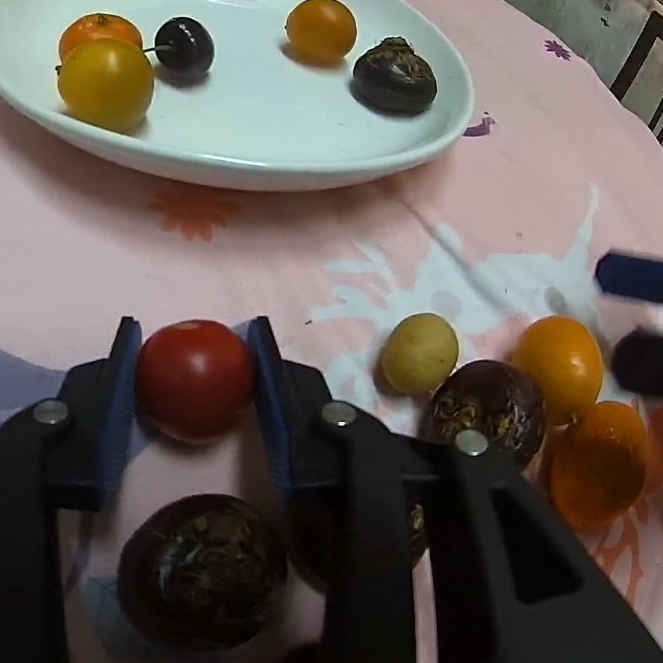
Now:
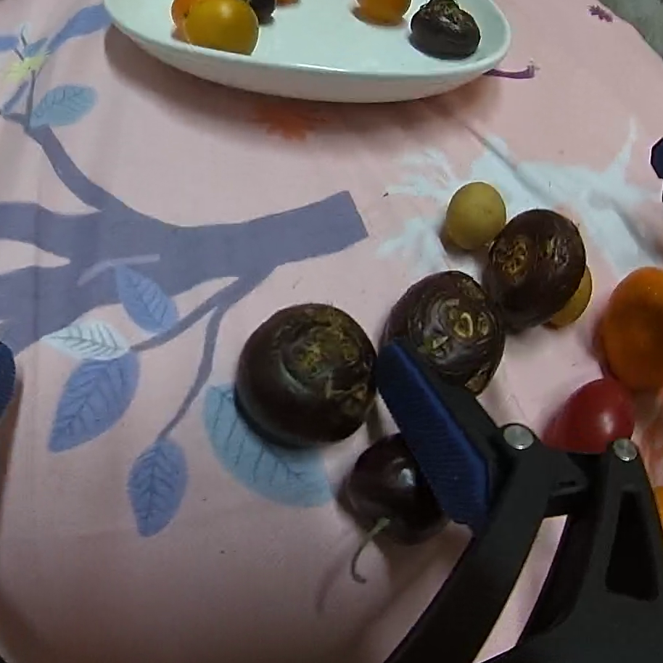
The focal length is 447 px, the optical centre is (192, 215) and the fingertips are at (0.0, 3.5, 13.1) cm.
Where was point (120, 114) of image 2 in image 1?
out of view
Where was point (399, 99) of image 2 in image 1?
[333, 186]
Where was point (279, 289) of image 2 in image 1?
[170, 461]
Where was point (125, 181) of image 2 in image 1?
out of view
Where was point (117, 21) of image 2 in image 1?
out of view
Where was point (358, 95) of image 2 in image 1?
[280, 185]
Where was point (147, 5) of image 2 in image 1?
[35, 36]
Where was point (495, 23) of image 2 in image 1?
[456, 76]
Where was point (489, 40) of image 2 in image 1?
[448, 97]
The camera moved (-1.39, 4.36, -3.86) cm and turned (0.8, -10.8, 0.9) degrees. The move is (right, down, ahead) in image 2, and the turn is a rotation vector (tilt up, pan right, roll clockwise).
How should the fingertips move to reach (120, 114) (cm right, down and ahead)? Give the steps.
Match in image 1: out of view, so can't triangulate
Depth ≈ 21.0 cm
Right of the camera ≈ -3.5 cm
Down from the camera ≈ -4.9 cm
From the fingertips = (right, down, depth) - fingertips = (-3.5, -4.9, 21.0) - (0.0, 3.5, 13.1) = (-3.5, -8.4, 7.9) cm
Between the fingers? no
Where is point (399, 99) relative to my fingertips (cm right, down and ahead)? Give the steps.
Match in image 1: (333, 186)
Lens distortion: too large to triangulate
Depth ≈ 18.0 cm
Right of the camera ≈ 9.3 cm
Down from the camera ≈ -5.2 cm
From the fingertips = (right, down, depth) - fingertips = (9.3, -5.2, 18.0) - (0.0, 3.5, 13.1) = (9.3, -8.7, 4.9) cm
Between the fingers? no
